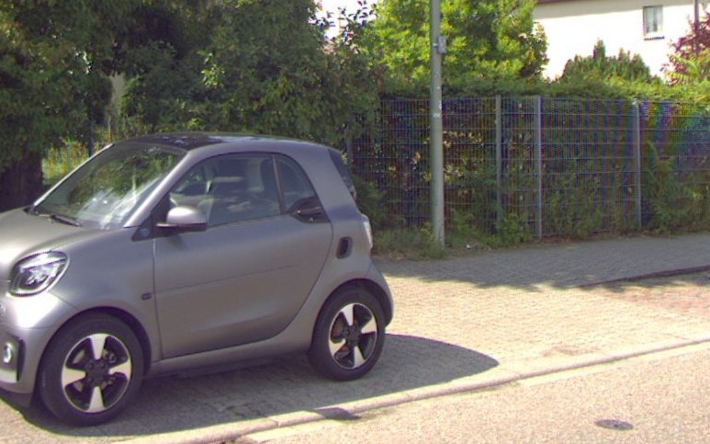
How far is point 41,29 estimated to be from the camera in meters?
10.8

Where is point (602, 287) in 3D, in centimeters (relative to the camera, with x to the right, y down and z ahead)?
(241, 60, 975)

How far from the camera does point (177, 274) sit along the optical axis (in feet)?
16.9

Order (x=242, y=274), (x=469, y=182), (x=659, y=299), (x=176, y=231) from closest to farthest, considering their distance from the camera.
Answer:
(x=176, y=231)
(x=242, y=274)
(x=659, y=299)
(x=469, y=182)

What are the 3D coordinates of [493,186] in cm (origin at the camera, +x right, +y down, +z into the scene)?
(181, -49, 1271)

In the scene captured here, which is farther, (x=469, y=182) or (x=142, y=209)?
(x=469, y=182)

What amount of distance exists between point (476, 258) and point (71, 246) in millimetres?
6900

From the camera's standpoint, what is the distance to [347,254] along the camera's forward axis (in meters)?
6.18

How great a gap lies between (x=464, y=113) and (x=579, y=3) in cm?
2755

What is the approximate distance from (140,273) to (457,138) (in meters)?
9.06

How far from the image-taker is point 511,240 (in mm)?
12609

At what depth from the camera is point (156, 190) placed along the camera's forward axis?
515cm

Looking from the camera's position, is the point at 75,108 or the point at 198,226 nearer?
the point at 198,226

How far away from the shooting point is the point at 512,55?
3184 cm

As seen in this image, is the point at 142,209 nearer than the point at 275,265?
Yes

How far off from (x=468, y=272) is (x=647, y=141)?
5.67 metres

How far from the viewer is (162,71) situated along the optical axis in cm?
1023

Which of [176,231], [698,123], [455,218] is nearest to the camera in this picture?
[176,231]

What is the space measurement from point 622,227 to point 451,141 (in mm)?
2740

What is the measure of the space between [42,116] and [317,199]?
18.7 ft

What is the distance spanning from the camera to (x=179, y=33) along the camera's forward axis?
492 inches

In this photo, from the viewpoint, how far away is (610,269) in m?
10.6

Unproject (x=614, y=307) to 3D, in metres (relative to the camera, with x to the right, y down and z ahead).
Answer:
(2.28, 0.70, 8.82)
